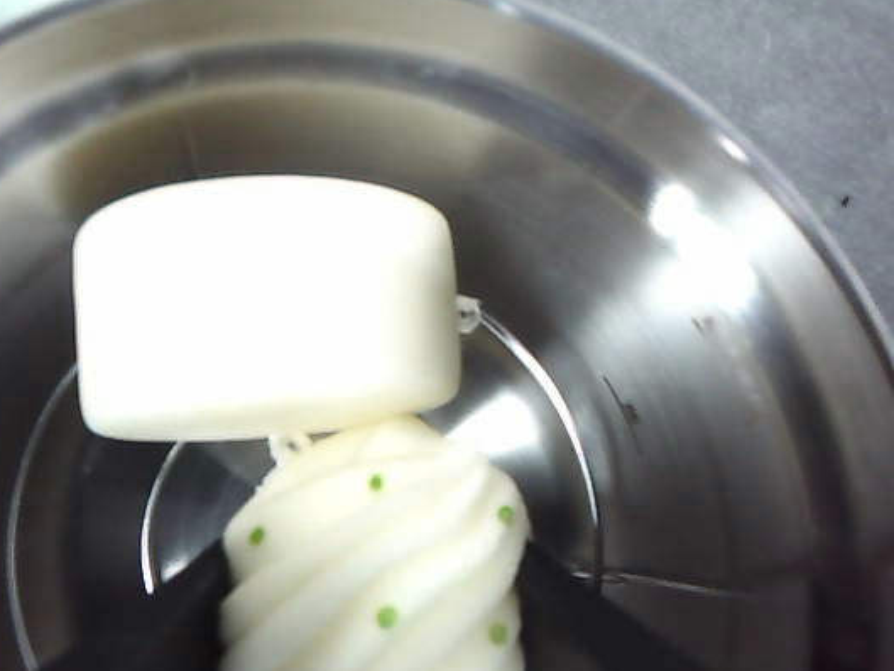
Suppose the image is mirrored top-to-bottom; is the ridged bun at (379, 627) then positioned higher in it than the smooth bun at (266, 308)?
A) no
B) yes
B
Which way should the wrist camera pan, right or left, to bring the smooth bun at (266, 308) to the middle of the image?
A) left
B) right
A
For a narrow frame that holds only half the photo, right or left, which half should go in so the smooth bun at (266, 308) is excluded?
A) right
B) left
A
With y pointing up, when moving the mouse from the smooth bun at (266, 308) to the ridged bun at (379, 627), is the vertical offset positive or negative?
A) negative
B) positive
A
